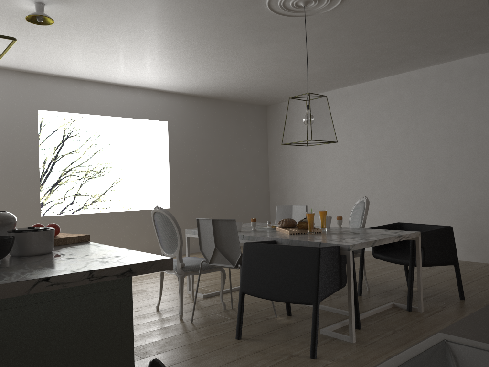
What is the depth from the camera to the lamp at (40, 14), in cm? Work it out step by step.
Edges: (25, 19), (52, 19)
Actual size across the view ≈ 20.4 cm
Apparent size = 52 − 25 = 27 px
Focal length ≈ 420 px
Distance = focal length × actual size / apparent size = 420 × 20.4 / 27 = 317.3 cm
